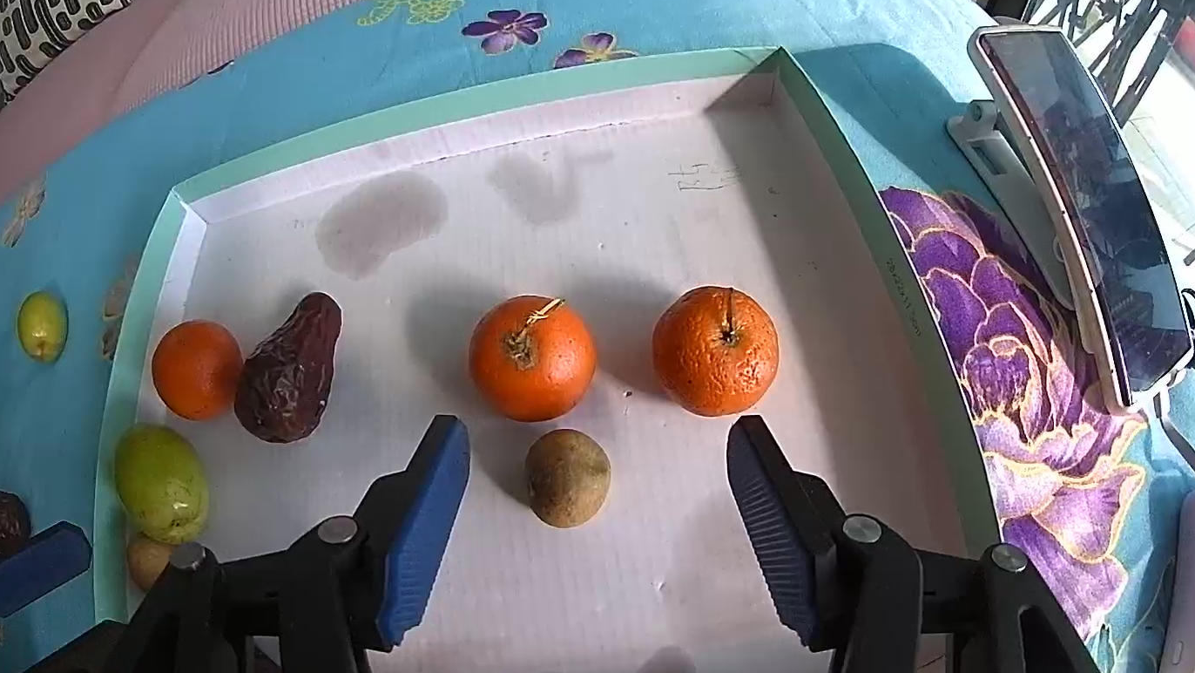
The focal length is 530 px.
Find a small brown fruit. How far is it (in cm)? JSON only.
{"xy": [564, 466], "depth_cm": 13.1}
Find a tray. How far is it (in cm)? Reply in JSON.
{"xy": [613, 656], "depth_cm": 12.2}
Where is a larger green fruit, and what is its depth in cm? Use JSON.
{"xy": [163, 490], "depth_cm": 12.3}
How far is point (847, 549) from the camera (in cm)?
7.1
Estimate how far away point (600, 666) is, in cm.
12.1
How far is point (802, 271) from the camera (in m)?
0.173
